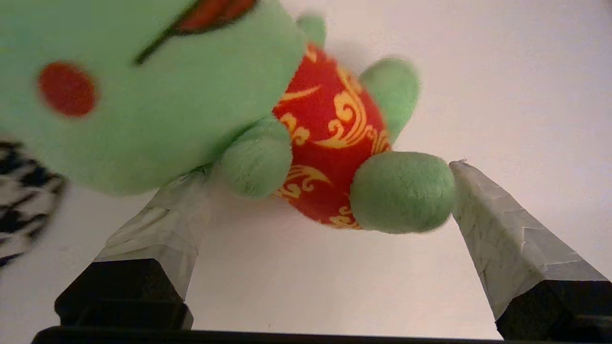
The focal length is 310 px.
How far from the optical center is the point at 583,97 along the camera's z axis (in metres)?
0.27

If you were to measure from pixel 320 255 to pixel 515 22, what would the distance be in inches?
11.16

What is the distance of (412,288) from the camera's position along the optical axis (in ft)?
0.62

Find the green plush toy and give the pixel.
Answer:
(158, 96)

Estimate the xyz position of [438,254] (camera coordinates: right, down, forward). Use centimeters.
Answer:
(8.5, 5.0, 20.0)

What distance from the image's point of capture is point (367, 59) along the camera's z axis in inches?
9.45

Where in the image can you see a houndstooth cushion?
(24, 200)

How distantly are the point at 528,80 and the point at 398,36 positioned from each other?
12.1 cm

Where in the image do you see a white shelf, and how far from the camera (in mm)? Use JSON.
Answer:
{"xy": [311, 286], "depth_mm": 178}

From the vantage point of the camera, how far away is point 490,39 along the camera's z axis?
272 millimetres

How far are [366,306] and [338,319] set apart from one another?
0.02m

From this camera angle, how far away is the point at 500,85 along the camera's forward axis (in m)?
0.26

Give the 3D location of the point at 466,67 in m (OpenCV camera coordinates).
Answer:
(0.134, -0.091, 0.257)

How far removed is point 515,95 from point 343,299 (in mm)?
222

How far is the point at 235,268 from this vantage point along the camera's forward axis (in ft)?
0.57

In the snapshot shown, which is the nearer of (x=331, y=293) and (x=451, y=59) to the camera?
(x=331, y=293)

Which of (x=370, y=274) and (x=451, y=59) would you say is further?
(x=451, y=59)

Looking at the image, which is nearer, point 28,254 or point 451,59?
point 28,254

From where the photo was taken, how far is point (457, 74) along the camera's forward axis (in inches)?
9.95

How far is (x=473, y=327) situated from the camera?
0.19 meters
